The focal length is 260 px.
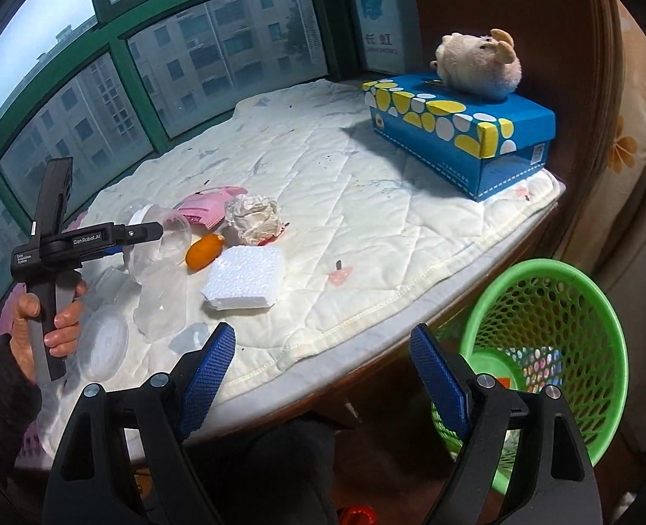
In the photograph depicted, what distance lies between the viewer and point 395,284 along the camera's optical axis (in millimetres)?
198

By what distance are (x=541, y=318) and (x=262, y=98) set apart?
2.664 ft

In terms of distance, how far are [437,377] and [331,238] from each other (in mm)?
178

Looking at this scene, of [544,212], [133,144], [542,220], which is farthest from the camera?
[133,144]

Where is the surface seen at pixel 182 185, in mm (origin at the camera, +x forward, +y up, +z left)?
(415, 139, 257)

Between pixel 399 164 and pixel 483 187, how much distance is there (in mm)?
114

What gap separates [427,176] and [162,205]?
0.41 metres

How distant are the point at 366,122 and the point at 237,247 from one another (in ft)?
1.06

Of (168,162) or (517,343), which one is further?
(168,162)

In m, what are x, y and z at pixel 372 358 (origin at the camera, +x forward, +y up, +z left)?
(0.182, -0.070, -0.036)

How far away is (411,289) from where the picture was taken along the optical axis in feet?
0.63

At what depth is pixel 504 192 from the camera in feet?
0.75

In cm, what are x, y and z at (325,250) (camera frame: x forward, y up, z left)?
(23.7, 1.1, -0.2)

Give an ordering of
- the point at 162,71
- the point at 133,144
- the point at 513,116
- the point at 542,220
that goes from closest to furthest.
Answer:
1. the point at 513,116
2. the point at 542,220
3. the point at 162,71
4. the point at 133,144

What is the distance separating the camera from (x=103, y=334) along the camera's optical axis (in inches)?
8.99

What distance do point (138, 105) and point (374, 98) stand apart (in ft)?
2.09

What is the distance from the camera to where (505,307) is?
0.920 feet

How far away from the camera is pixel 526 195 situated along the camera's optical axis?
0.22 metres

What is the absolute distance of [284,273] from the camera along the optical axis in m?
0.23

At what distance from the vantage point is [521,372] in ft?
1.14

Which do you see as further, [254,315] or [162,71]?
[162,71]

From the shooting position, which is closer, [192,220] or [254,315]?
[254,315]

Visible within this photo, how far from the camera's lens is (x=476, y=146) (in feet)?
0.60
